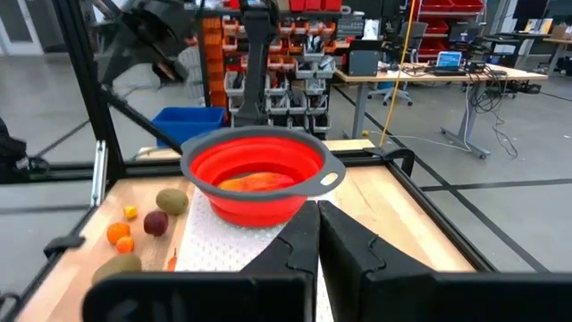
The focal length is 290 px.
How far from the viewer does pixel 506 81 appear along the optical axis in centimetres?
267.6

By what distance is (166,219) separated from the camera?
55.5cm

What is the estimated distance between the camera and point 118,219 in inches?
23.90

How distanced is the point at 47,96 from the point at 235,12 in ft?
11.92

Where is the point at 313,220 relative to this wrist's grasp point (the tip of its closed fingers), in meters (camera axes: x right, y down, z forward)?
(-0.003, -0.002, -0.024)

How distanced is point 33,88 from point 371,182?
5.63 m

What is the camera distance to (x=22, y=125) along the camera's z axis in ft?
10.75

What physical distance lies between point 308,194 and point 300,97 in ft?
7.58

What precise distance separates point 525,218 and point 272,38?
2.36 m

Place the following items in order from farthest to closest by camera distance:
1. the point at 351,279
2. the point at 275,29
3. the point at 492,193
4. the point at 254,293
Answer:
the point at 492,193 → the point at 275,29 → the point at 351,279 → the point at 254,293

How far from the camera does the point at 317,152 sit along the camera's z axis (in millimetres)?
433

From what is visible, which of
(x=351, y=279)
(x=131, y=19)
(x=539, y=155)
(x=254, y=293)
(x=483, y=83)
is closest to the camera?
(x=254, y=293)

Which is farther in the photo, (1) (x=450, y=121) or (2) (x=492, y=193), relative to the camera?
(1) (x=450, y=121)

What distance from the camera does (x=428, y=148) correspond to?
10.282ft

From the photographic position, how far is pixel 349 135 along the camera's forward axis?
3382 mm

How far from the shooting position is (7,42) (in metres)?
4.74

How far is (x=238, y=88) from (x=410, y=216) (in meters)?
2.14

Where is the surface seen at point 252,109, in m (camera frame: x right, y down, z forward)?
(-0.090, -0.136, 0.714)

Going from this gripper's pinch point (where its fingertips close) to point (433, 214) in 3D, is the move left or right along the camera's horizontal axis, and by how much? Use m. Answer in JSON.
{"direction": "right", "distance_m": 0.302}

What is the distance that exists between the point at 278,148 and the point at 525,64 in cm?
722.3

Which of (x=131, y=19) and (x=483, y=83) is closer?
(x=131, y=19)

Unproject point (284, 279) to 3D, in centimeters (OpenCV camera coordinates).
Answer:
(0.0, 1.4, 3.4)

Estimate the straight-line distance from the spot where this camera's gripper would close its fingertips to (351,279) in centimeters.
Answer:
4.6

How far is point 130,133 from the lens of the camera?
3147 mm

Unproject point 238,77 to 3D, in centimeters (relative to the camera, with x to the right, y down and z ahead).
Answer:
(-43.6, -75.3, 248.6)

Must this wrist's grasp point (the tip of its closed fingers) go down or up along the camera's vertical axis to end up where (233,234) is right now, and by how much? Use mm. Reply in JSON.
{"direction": "down", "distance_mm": 71}

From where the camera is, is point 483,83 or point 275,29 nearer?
point 275,29
